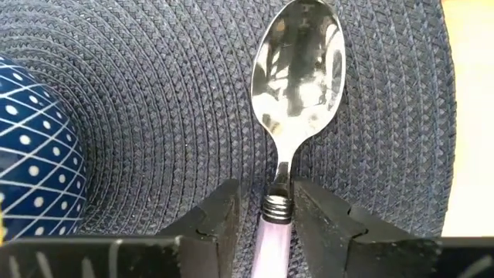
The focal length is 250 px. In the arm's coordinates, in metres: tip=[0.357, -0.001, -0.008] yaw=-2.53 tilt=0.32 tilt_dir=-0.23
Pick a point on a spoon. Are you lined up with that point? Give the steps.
Spoon: at (299, 62)
Going straight down, the gripper lands at: (269, 183)
Offset right in the image ≈ 0.011 m
Offset up in the image ≈ 0.049 m
Image right, in the arm's axes = (cos(yaw), sin(yaw)) = (cos(-2.53), sin(-2.53)) = (-0.819, -0.574)
Image up, in the arm's axes = (-sin(yaw), cos(yaw)) = (0.574, -0.819)
Move = offset right × image right + offset up × image up = 0.011 × (-0.819, -0.574) + 0.049 × (0.574, -0.819) = (0.019, -0.046) m
Target = tip + move = (0.357, -0.001) + (0.019, -0.046) = (0.376, -0.047) m
Length of the move = √(0.019² + (-0.046)²) = 0.050 m
Lined up (within 0.02 m)? 0.050 ≥ 0.02, so no
